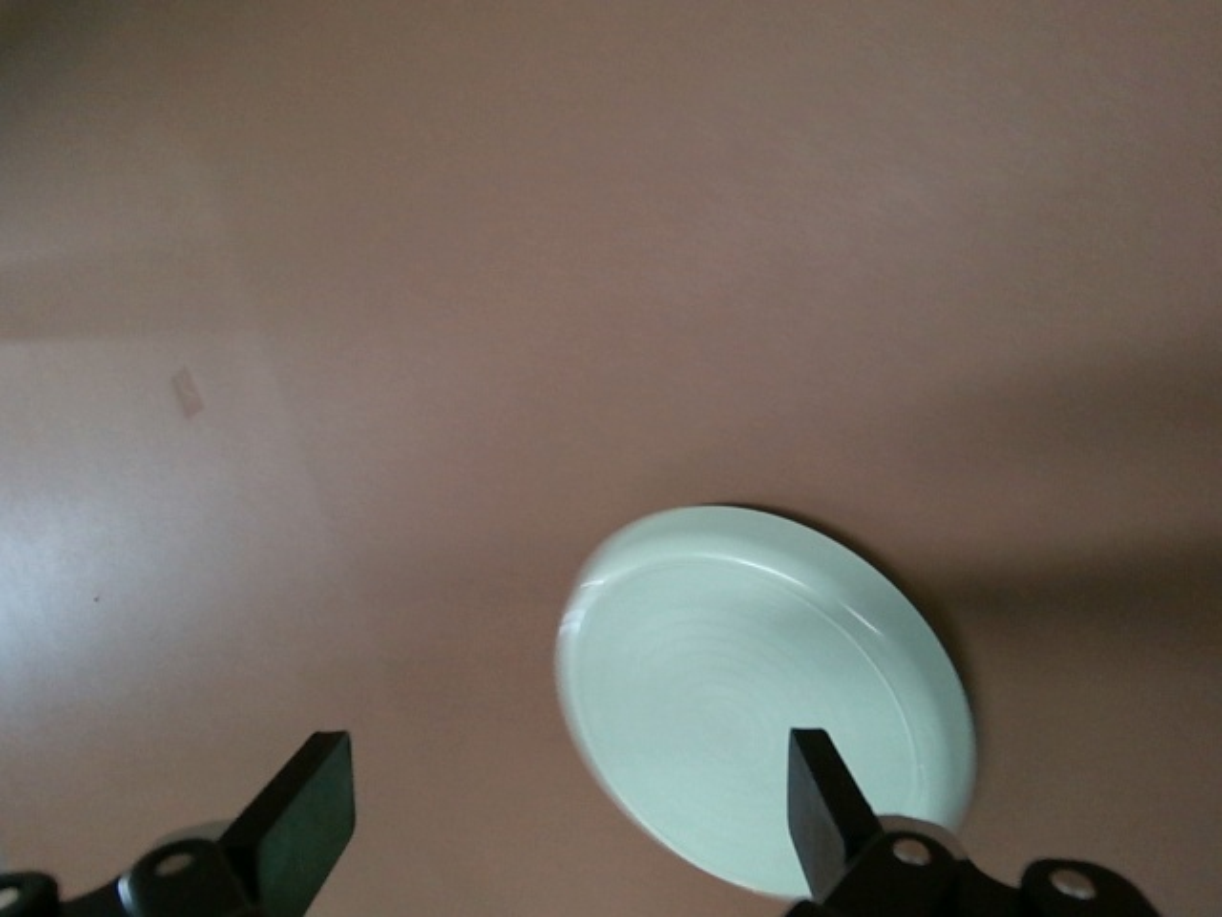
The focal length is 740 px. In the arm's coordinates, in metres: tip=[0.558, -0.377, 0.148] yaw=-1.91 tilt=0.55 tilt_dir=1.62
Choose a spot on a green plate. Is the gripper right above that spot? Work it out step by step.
Green plate: at (764, 717)
Spot straight below the gripper: (772, 535)
Error right in the picture ≈ 0.002 m
Error up in the picture ≈ -0.077 m
Picture right, in the arm's axes = (cos(yaw), sin(yaw)) = (cos(-1.91), sin(-1.91)) = (-0.333, -0.943)
Picture up, in the arm's axes = (-sin(yaw), cos(yaw)) = (0.943, -0.333)
Move = error right × picture right + error up × picture up = 0.002 × (-0.333, -0.943) + (-0.077) × (0.943, -0.333) = (-0.073, 0.024) m
Target = tip + move = (0.558, -0.377) + (-0.073, 0.024) = (0.485, -0.353) m
Length of the move = √((-0.073)² + 0.024²) = 0.077 m
Lined up (within 0.02 m)? 0.077 ≥ 0.02, so no
